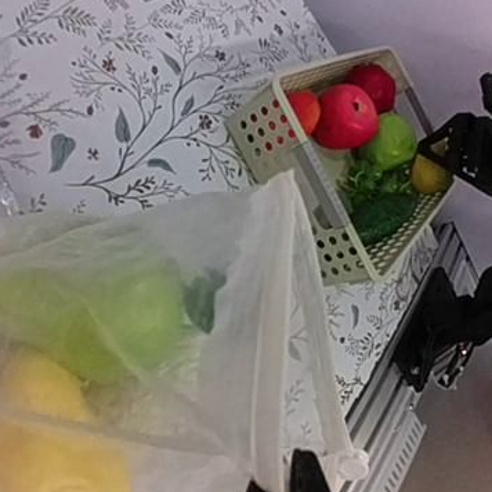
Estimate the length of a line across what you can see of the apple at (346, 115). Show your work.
Actual size ≈ 7.2 cm
Edges: (346, 84), (346, 148)
Apparent size = 148 - 84 = 64 px
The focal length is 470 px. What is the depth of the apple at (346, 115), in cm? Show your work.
Depth = focal length · actual size / apparent size = 470 · 7.2 / 64 = 52.9 cm
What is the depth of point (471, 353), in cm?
70.3
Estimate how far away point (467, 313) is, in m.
0.551
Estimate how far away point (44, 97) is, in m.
0.318
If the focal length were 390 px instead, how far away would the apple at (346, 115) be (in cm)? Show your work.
Depth = focal length · actual size / apparent size = 390 · 7.2 / 64 = 43.9 cm
